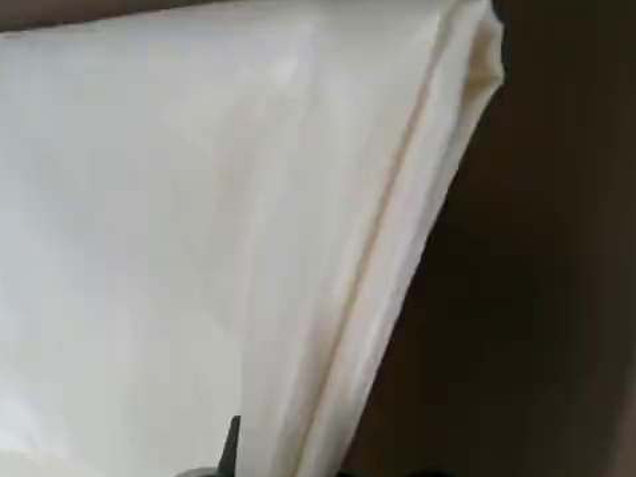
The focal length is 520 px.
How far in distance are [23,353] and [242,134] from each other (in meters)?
0.174

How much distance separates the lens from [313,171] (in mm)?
147

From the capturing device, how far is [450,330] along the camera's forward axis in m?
0.209

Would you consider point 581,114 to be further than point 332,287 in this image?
Yes

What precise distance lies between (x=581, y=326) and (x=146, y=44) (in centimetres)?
19.7

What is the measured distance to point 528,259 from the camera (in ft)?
0.639

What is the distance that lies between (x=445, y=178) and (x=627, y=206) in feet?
0.373

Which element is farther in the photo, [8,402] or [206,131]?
[8,402]

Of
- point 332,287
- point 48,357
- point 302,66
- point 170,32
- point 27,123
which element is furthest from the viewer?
point 48,357

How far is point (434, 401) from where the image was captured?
0.220 metres

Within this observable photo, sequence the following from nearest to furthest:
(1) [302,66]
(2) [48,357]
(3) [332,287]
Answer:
(3) [332,287]
(1) [302,66]
(2) [48,357]

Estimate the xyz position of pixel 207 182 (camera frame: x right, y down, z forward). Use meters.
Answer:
(-0.044, -0.022, 0.207)

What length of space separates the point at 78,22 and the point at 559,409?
0.815ft

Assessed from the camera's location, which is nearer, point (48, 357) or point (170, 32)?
point (170, 32)

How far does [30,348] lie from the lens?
260 mm

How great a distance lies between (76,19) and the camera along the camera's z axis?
0.205 metres

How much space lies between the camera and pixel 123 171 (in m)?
0.214

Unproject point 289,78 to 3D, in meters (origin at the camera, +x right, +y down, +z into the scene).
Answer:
(-0.010, -0.054, 0.176)

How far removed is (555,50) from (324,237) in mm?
115

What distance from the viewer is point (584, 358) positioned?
0.659ft

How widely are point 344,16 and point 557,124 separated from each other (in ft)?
0.266

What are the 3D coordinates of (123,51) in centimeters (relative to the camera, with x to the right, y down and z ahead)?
(-7.5, -7.2, 19.8)

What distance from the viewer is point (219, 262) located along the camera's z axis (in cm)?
21.4
